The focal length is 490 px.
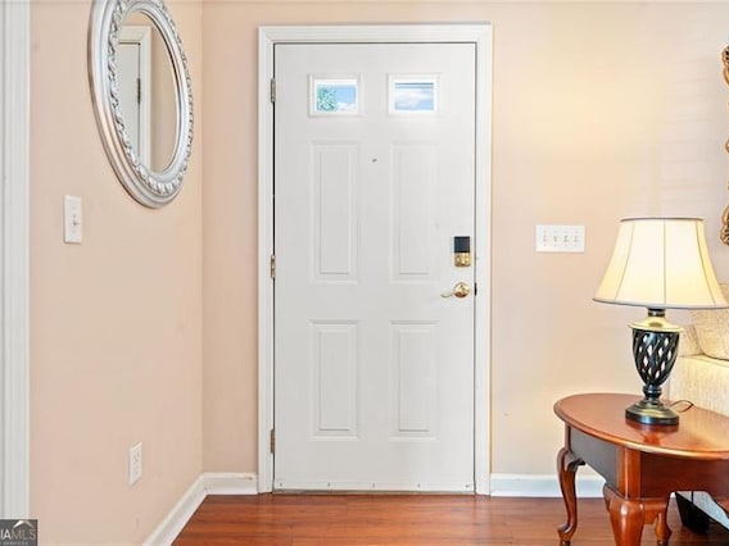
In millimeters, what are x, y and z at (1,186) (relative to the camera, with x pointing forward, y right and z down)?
(1032, -766, -183)

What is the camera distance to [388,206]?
214 cm

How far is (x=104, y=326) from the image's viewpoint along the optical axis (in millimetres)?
1394

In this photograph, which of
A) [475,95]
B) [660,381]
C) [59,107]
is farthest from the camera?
[475,95]

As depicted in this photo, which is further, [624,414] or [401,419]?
[401,419]

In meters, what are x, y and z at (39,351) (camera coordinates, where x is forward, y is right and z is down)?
(1.14, -0.76, 0.18)

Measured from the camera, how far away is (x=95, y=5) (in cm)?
133

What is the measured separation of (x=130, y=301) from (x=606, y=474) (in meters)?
1.54

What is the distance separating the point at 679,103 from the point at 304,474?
2.33 metres

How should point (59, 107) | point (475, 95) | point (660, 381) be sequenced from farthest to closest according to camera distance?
point (475, 95) → point (660, 381) → point (59, 107)

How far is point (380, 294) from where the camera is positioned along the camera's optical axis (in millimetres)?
2156

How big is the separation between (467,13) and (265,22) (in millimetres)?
891

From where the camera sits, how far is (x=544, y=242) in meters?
2.14

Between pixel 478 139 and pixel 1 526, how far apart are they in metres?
2.02

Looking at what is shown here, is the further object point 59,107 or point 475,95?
point 475,95

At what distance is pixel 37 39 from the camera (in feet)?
3.70

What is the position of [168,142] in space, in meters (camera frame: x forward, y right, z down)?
(1.81, -0.73, -0.48)

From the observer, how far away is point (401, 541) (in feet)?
5.86

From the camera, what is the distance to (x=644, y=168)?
2.11 meters

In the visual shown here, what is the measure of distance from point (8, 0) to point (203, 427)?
5.63 feet

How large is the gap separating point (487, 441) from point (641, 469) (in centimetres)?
86

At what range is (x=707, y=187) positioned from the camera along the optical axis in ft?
6.92
